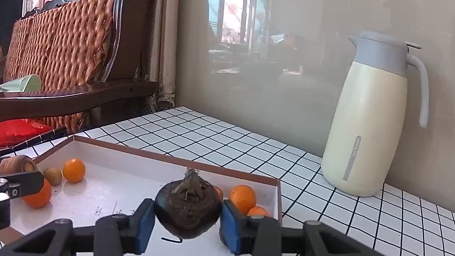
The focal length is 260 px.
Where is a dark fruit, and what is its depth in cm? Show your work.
Pixel: (187, 212)
Opposite edges: (165, 228), (210, 183)
Span in the image = √((210 - 165)² + (228 - 183)²) = 64 px
Real span ≈ 3.6 cm
Depth = focal length × real span / span in the image = 260 × 3.6 / 64 = 14.6 cm
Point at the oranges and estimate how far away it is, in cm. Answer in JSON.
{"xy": [74, 171], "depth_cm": 35.1}
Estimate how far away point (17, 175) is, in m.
0.162
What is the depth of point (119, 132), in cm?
55.4
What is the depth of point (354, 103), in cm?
35.2
